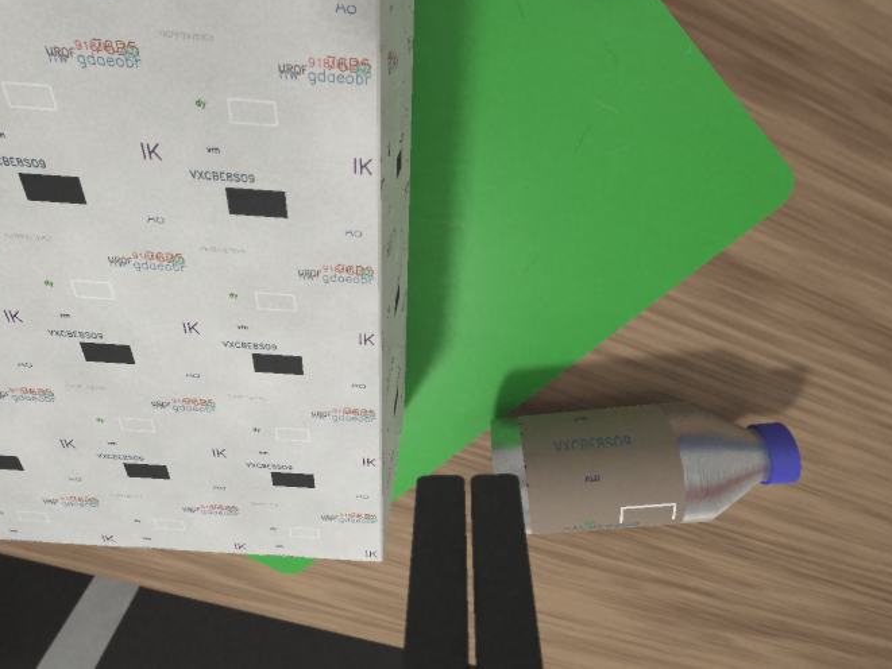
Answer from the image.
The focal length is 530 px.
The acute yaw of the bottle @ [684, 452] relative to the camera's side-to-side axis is 8 degrees.
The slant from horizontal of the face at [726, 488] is 34 degrees.
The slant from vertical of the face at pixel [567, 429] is 1 degree.
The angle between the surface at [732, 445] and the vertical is 24 degrees.
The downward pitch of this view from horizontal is 56 degrees.
